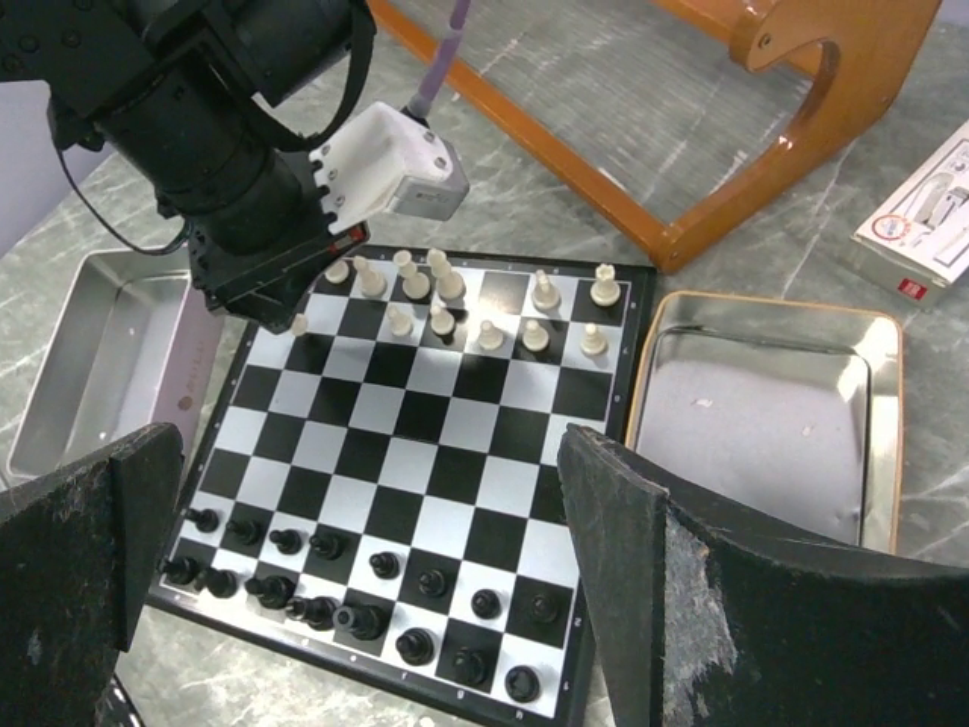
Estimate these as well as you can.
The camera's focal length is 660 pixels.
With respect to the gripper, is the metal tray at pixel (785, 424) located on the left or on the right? right
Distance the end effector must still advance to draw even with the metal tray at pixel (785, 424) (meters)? 0.127 meters
